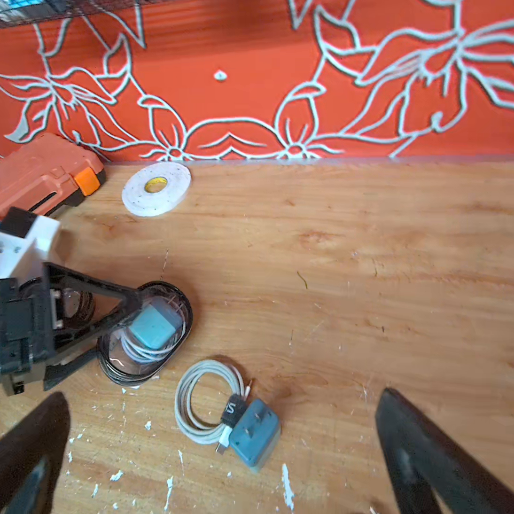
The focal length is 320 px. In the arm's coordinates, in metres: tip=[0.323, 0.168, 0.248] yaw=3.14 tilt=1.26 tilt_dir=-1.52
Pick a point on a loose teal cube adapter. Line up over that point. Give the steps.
Loose teal cube adapter: at (254, 432)
Where the gripper would land: (277, 511)
Offset right in the picture ≈ -0.011 m
Offset up in the picture ≈ 0.041 m
Picture right, in the arm's axes = (cos(yaw), sin(yaw)) = (cos(3.14), sin(3.14)) = (-1.000, 0.002)
Picture up, in the arm's axes = (-sin(yaw), cos(yaw)) = (-0.002, -1.000)
Move = offset right * picture right + offset up * picture up = -0.011 * (-1.000, 0.002) + 0.041 * (-0.002, -1.000) = (0.011, -0.041) m
Target = tip + move = (0.323, 0.168) + (0.011, -0.041) = (0.334, 0.127) m
Length of the move = sqrt(0.011^2 + (-0.041)^2) = 0.042 m
Lined up already (within 0.02 m)? 0.042 >= 0.02, so no
